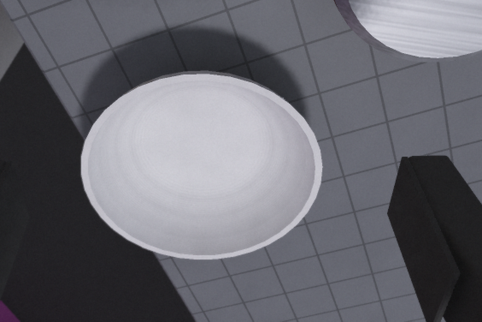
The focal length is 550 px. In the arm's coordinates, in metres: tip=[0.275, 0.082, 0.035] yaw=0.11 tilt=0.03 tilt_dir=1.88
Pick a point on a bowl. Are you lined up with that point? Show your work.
Bowl: at (201, 165)
Where the gripper would land: (209, 8)
Error right in the image ≈ -0.005 m
Error up in the image ≈ -0.080 m
Image right, in the arm's axes = (cos(yaw), sin(yaw)) = (cos(0.11), sin(0.11)) = (0.994, 0.110)
Image up, in the arm's axes = (-sin(yaw), cos(yaw)) = (-0.110, 0.994)
Move = error right × image right + error up × image up = -0.005 × (0.994, 0.110) + (-0.080) × (-0.110, 0.994) = (0.004, -0.080) m
New position = tip + move = (0.275, 0.082) + (0.004, -0.080) = (0.279, 0.002) m
Length of the move = √(0.004² + (-0.080)²) = 0.080 m
Lined up (within 0.02 m)? 0.080 ≥ 0.02, so no
